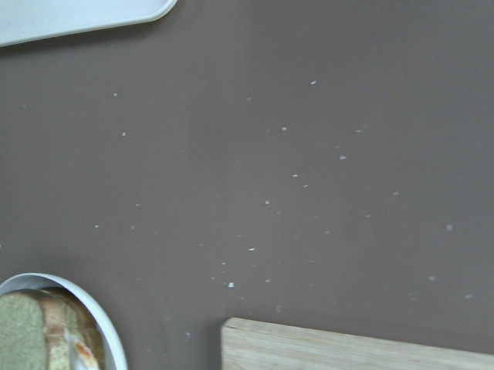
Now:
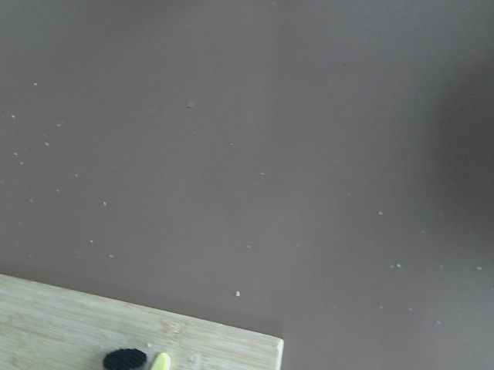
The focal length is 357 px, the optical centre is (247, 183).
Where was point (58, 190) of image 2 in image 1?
[368, 215]
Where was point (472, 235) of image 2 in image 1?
out of view
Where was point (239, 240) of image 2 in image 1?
out of view
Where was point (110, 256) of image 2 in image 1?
[468, 297]
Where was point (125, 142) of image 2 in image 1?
[475, 140]
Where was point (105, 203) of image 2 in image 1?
[450, 227]
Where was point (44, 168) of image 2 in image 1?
[342, 188]
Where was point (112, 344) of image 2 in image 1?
out of view
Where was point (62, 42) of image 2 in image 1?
[350, 19]
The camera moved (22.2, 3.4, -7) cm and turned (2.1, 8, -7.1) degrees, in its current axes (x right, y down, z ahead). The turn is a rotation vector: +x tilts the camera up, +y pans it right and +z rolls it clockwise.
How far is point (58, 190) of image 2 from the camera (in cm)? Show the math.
Match in image 1: (368, 215)
Lens distortion: small
Without the rotation = (368, 215) rotated by (-2.1, -8, 7.1) degrees = (310, 238)
Parallax in x = 310 - 58 = 252 px
Pixels from centre = 310 - 247 = 63 px
Depth = (focal length * move right - pixels from centre * move ahead) / parallax = (357 * 22.2 - 63 * (-7)) / 252 = (7925.4 - (-441)) / 252 = 8366.4 / 252 = 33.2 cm
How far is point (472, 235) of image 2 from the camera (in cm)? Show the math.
Match in image 1: out of view, so can't triangulate
Depth by eye: about 24.7 cm
